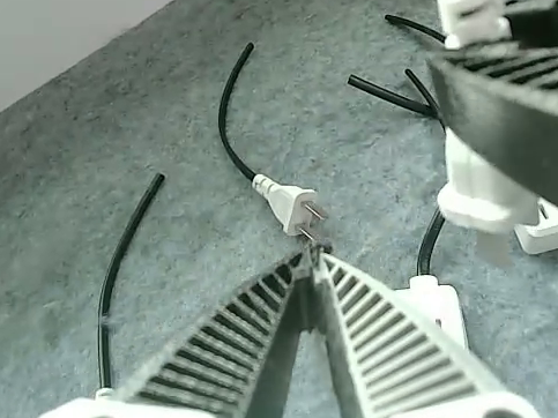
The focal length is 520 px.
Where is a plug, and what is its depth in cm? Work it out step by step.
Position in the image: (295, 207)
Opposite edges: (282, 223), (293, 185)
Size in pixels = √((293 − 282)² + (223 − 185)²) = 40 px
True size ≈ 2.0 cm
Depth = focal length × true size ÷ size in pixels = 520 × 2.0 ÷ 40 = 26.0 cm
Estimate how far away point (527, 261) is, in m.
0.22
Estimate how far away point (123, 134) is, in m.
0.35
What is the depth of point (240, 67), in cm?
34.4
